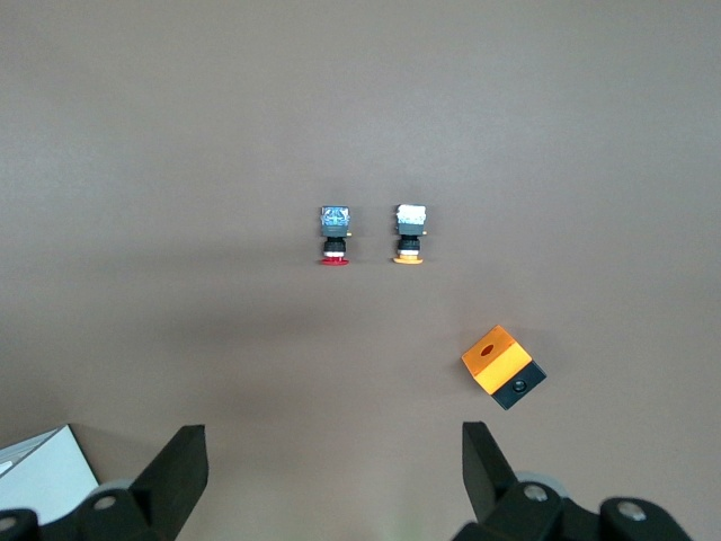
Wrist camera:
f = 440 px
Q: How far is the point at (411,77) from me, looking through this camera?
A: Approx. 55.4 centimetres
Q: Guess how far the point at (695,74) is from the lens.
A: Approx. 55.5 centimetres
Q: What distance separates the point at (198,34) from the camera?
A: Approx. 54.3 centimetres
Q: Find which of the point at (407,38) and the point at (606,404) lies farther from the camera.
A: The point at (606,404)
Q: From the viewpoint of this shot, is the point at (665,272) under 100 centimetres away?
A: Yes
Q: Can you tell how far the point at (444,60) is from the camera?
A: Approx. 55.0 centimetres
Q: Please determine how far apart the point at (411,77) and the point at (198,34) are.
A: Approx. 27.3 centimetres
